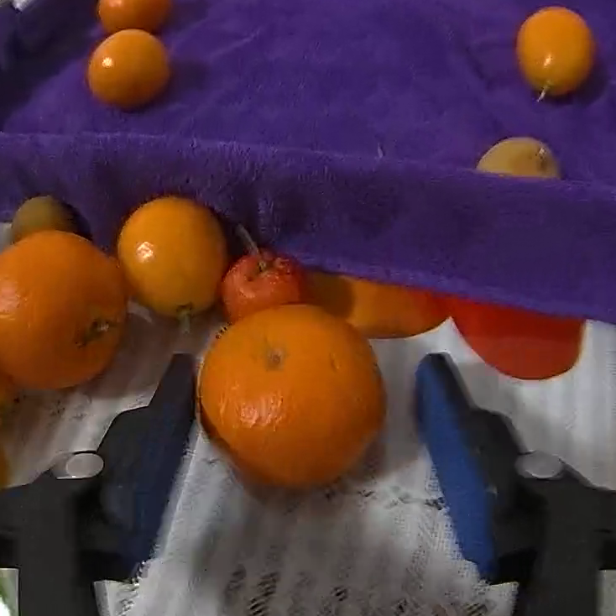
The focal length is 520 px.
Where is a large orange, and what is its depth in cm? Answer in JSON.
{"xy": [291, 393], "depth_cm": 9.7}
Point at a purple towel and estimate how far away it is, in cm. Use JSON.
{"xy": [382, 101], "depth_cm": 18.9}
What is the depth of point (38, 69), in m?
0.242
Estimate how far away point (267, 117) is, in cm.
19.1
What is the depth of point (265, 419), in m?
0.096
